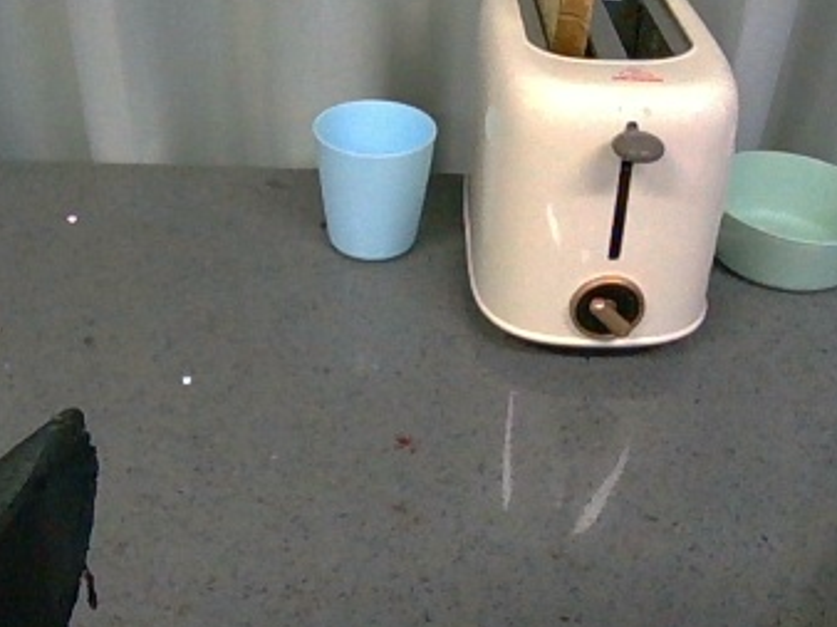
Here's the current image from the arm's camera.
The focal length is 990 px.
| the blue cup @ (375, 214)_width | 6.6 cm |
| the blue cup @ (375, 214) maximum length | 10.3 cm |
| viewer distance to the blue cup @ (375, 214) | 61.3 cm |
